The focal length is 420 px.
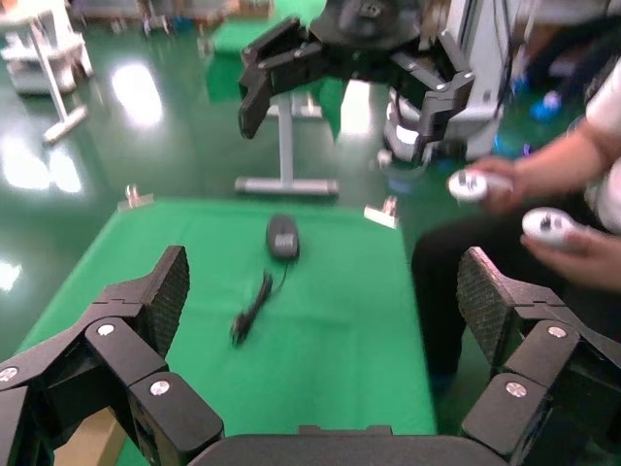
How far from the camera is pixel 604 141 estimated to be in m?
0.59

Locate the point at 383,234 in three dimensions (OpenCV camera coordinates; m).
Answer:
(0.123, 0.003, 0.717)

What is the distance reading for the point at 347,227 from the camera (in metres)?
0.72

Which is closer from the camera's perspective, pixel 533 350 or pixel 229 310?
pixel 533 350

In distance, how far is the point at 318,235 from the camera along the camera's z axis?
70.7 centimetres

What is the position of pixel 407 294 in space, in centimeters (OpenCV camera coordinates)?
(13.9, 9.0, 61.6)

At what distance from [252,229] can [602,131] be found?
1.732ft

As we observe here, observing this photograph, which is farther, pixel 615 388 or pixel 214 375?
pixel 214 375

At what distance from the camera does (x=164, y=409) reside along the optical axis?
0.258 feet

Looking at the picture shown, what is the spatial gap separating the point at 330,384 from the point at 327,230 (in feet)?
0.94

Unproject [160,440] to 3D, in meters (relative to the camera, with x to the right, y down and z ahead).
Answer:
(-0.028, 0.039, 0.078)

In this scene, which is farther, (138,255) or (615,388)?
(138,255)

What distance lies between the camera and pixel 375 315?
1.923 ft

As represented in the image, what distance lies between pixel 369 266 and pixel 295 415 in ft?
0.86

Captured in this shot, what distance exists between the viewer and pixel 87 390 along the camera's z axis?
0.322 feet

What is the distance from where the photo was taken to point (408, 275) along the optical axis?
0.65 m

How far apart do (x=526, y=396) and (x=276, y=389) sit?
1.460 feet

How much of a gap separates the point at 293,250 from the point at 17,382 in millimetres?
564

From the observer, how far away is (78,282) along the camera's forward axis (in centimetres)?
60.4

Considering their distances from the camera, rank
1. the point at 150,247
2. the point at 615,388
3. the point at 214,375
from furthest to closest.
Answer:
the point at 150,247 → the point at 214,375 → the point at 615,388

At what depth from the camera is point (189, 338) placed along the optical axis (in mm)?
543

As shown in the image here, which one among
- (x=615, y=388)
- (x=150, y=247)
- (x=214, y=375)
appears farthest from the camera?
(x=150, y=247)

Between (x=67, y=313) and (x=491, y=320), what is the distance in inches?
23.09
